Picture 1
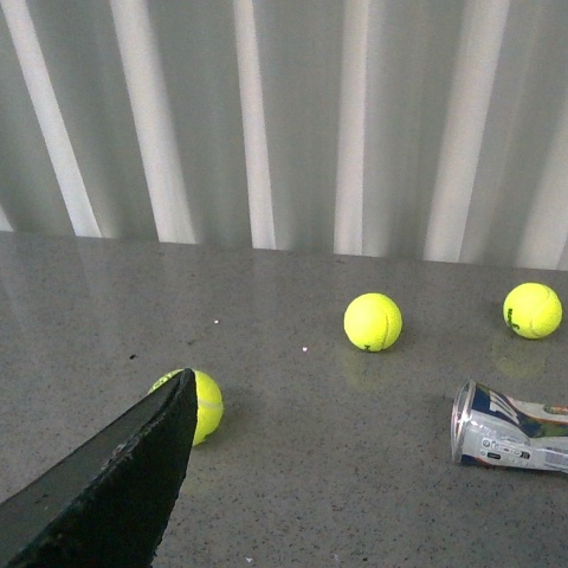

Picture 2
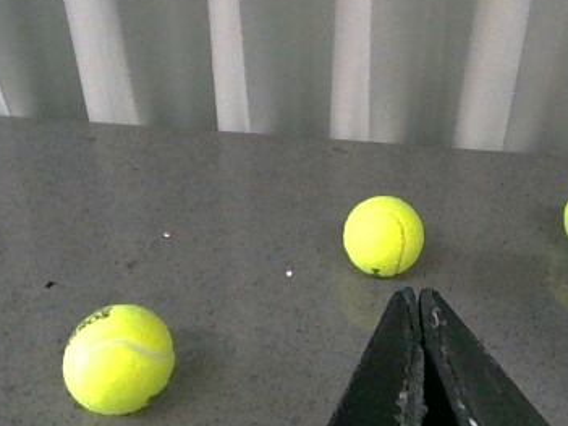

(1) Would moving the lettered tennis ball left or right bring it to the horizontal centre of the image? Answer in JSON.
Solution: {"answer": "right"}
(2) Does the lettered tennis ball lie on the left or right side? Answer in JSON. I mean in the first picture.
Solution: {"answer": "right"}
